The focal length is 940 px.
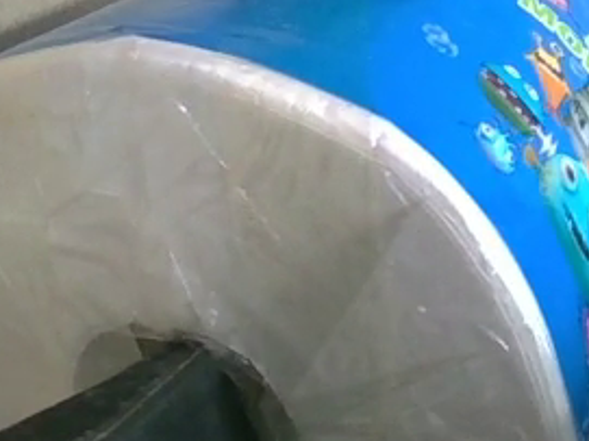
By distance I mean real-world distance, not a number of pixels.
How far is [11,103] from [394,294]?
0.052 meters

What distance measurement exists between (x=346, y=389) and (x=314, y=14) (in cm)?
4.9

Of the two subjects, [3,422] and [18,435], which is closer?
[18,435]

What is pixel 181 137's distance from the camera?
0.115m

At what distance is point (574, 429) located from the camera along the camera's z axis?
0.383ft

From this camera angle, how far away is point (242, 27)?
0.392 ft

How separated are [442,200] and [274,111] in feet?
0.070

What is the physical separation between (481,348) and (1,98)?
0.065 meters

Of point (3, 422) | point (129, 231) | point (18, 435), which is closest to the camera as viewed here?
point (18, 435)

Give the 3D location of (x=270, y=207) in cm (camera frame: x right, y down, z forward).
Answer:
(-0.2, -0.2, 11.4)

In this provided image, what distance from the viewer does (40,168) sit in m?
0.125

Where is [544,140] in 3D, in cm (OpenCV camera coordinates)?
(3.6, -1.1, 13.0)

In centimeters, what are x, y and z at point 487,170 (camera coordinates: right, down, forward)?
(2.4, -0.6, 11.5)

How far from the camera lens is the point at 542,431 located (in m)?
0.115

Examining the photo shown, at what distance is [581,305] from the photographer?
0.123 meters

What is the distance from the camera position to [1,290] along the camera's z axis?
13.8 centimetres

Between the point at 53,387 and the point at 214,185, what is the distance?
4.5 cm

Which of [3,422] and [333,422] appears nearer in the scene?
[333,422]

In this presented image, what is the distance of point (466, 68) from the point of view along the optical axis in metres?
0.127

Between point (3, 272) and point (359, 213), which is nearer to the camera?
point (359, 213)

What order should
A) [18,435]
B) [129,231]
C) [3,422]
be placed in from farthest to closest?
[3,422] → [129,231] → [18,435]

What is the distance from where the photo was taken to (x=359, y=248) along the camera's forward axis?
11.2 cm
